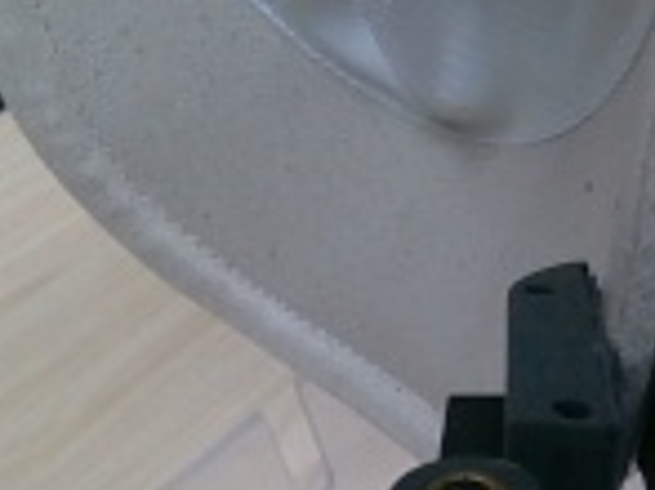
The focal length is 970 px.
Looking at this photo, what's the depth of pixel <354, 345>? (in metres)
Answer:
Somewhere near 0.183 metres.
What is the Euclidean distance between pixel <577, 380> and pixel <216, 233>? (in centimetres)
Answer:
11.9 centimetres
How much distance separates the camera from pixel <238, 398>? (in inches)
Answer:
Somewhere near 12.6 inches.
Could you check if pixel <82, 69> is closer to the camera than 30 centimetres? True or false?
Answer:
true
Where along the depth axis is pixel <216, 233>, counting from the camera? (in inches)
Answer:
Somewhere near 7.7 inches.
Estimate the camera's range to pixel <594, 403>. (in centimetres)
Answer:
8.1 centimetres.
